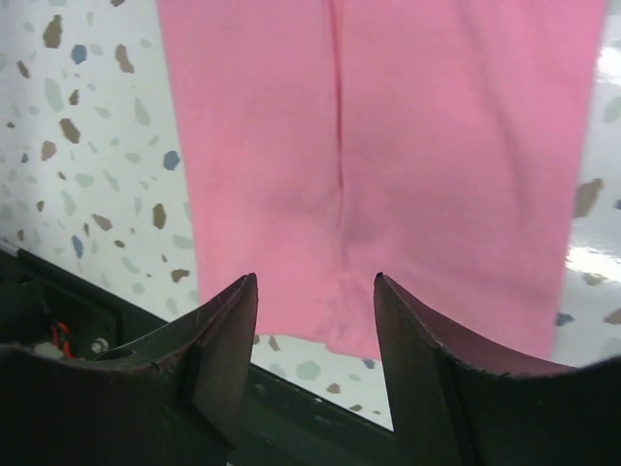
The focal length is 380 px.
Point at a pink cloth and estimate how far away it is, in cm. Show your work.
Pixel: (365, 138)
Endpoints: (187, 178), (575, 178)
Size in the image = 575 − 187 = 388 px
Actual size ≈ 22.9 cm
Distance = focal length × actual size ÷ size in the image = 380 × 22.9 ÷ 388 = 22.4 cm
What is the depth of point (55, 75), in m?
0.28
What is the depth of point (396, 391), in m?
0.11
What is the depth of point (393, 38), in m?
0.19
